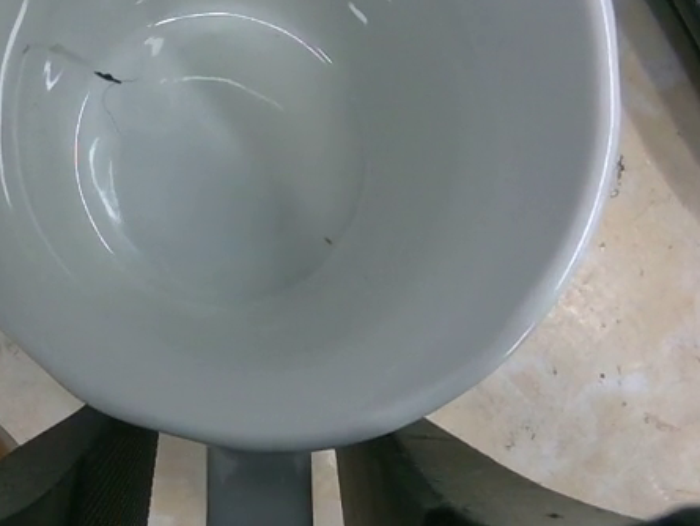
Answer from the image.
Camera distance of the spot at pixel x=304, y=399 (mm)? Digits only.
86
So how far away from us is the spot at pixel x=258, y=367 in this picture (mm)? Digits only.
91
How far from the camera would you say the spot at pixel x=631, y=344 is (mm)? Digits only.
200
closer to camera: the spot at pixel x=309, y=161 or the spot at pixel x=678, y=312?
spot at pixel x=309, y=161
I'd like to know which is nearer the camera: the spot at pixel x=236, y=410 or the spot at pixel x=641, y=5.
spot at pixel x=236, y=410
